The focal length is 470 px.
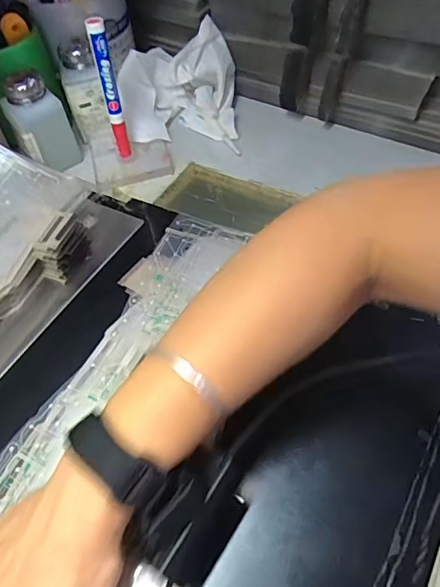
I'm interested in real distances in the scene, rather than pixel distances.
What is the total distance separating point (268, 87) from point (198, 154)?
123 millimetres

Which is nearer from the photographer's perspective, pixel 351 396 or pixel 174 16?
pixel 351 396

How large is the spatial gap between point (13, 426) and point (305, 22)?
0.468 metres

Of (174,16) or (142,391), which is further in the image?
(174,16)

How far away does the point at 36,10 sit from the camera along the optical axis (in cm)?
49.1

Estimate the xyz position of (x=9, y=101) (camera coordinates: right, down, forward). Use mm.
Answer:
(-213, -194, 468)

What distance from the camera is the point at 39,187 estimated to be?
452 millimetres

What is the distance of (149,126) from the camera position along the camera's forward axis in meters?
0.537

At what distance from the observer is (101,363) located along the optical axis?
14.20 inches

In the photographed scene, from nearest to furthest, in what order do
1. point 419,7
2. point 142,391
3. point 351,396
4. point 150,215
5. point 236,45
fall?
point 142,391, point 351,396, point 419,7, point 150,215, point 236,45

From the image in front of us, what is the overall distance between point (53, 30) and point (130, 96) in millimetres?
103

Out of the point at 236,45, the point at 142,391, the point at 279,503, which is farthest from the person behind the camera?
the point at 236,45

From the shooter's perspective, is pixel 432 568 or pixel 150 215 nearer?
pixel 432 568

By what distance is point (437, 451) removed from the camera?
0.311 m

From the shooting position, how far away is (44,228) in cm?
41.9

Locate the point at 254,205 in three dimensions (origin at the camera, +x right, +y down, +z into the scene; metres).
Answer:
(0.035, -0.089, 0.472)

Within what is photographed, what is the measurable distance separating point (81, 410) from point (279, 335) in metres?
0.161

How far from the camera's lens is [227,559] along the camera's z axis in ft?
0.935

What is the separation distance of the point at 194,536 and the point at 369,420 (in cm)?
14.3

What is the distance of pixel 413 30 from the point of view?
1.319 feet

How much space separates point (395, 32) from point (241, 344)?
0.336m

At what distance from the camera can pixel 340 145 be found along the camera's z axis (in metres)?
0.524

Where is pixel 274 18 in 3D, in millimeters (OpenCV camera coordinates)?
(57, -288, 478)
